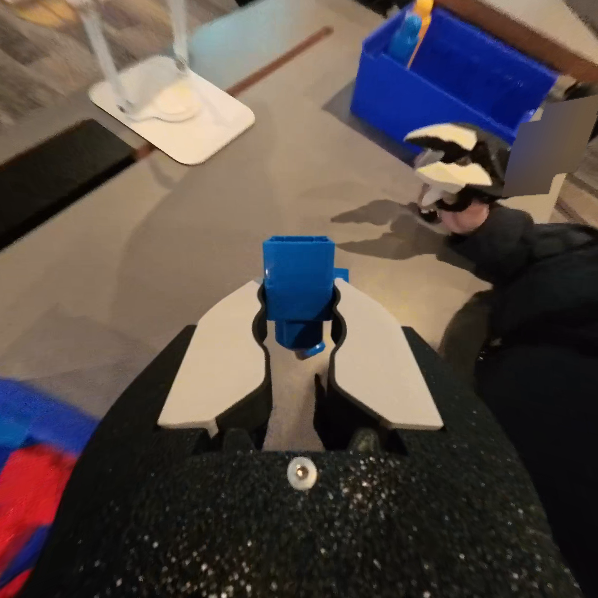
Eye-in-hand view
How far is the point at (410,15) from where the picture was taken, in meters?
Approximately 0.362 meters.
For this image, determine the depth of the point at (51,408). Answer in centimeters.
Approximately 22.7 centimeters.
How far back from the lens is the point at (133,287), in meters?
Approximately 0.308 meters.
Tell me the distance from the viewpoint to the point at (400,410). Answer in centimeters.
Approximately 6.5 centimeters.
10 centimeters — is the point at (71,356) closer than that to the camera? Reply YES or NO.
NO.
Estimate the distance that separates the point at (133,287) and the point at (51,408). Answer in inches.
Approximately 5.5 inches.
